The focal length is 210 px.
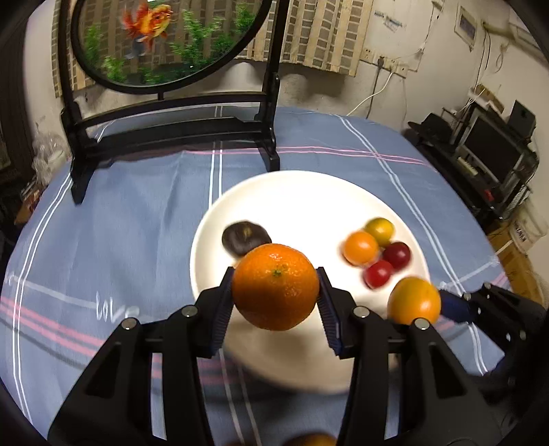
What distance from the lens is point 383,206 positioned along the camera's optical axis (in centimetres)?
25.7

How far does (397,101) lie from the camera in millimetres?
923

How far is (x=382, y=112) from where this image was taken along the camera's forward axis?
0.968m

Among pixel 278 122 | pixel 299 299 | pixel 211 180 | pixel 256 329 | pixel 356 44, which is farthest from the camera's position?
pixel 356 44

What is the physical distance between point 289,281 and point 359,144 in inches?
15.83

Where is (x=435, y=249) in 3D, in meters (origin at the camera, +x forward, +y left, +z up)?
(0.248, -0.242, -0.048)

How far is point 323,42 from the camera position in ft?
1.886

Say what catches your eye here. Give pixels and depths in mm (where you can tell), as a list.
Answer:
- bright orange tangerine (275, 286): 90 mm
- black stand (165, 45)
- blue striped tablecloth (120, 223): 215 mm
- white plate (309, 192): 272 mm

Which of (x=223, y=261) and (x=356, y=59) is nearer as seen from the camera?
(x=223, y=261)

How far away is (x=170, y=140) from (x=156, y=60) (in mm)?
137

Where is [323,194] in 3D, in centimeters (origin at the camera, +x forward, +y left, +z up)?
(27.4, -6.4, 3.0)

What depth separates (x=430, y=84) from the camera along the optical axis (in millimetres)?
821

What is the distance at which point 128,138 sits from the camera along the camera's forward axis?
269 millimetres

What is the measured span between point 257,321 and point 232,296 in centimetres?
1.9

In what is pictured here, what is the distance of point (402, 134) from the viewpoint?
3.579ft

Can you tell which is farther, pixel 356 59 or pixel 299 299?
pixel 356 59

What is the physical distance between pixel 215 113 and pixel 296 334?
46.1 centimetres

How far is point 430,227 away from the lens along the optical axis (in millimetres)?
274
